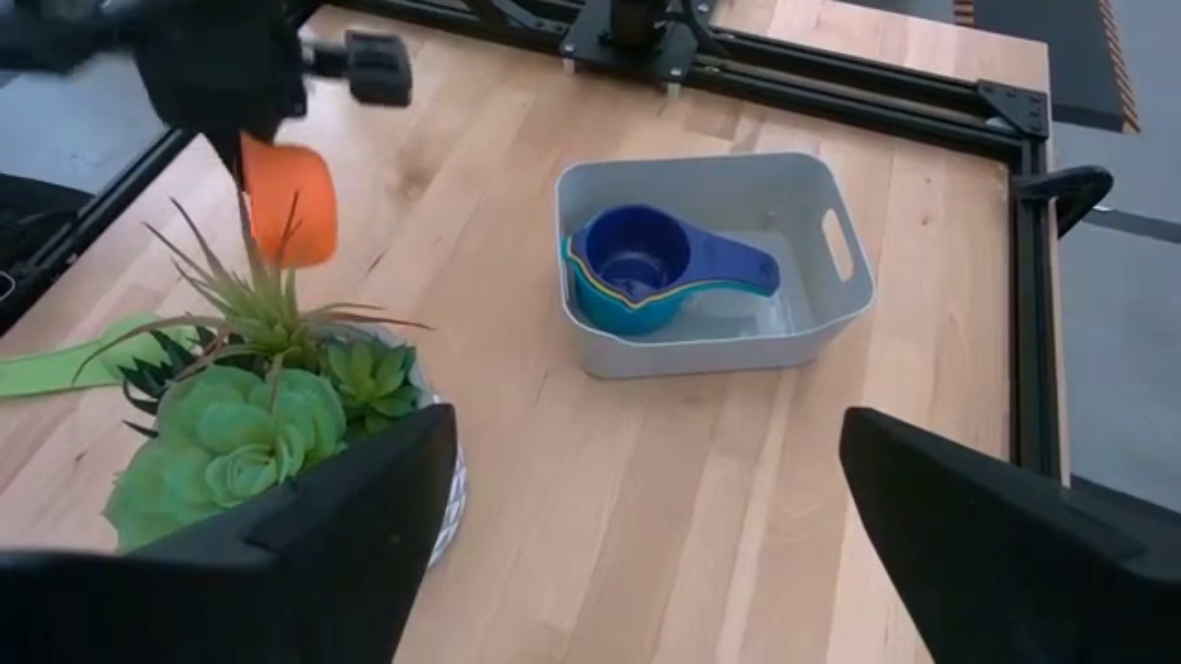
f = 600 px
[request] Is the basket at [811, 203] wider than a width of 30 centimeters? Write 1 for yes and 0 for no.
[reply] 0
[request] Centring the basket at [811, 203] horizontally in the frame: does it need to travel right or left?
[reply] Left.
